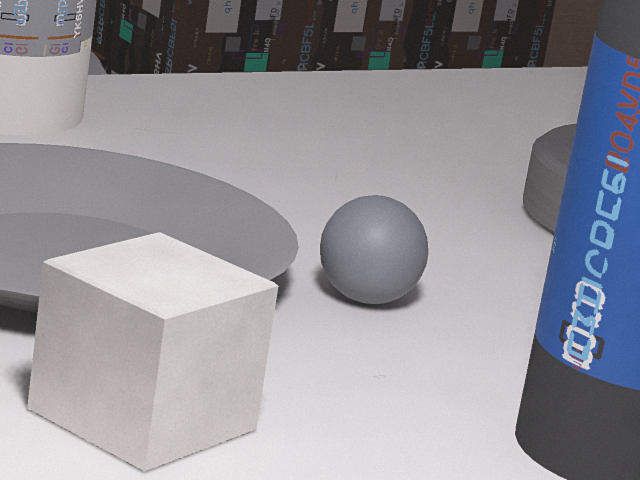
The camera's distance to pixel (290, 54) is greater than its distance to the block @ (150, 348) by 82.7 inches.
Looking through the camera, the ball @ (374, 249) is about 30.5 inches away.
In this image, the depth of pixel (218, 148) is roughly 38.4 inches.
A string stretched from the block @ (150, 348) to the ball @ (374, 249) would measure 7.1 inches.
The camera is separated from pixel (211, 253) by 31.8 inches.
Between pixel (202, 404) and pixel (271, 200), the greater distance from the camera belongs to pixel (271, 200).
